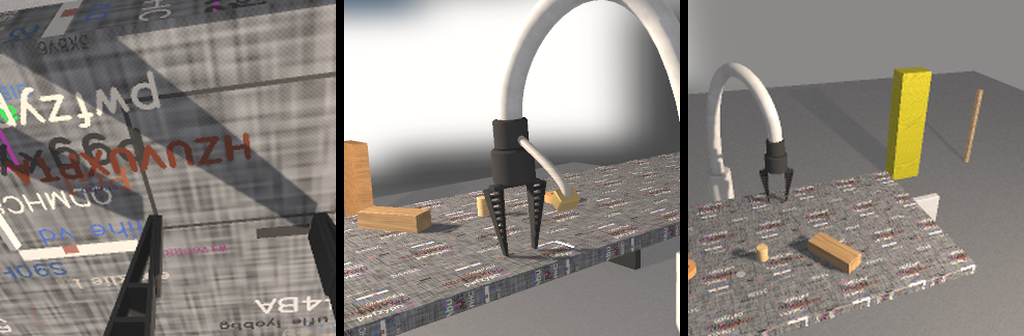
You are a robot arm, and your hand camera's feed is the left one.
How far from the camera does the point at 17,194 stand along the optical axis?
156 mm

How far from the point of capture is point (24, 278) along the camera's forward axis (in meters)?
0.189

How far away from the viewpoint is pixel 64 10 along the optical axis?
13.2 cm

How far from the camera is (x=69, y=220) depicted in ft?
0.535

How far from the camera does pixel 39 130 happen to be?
0.136 m
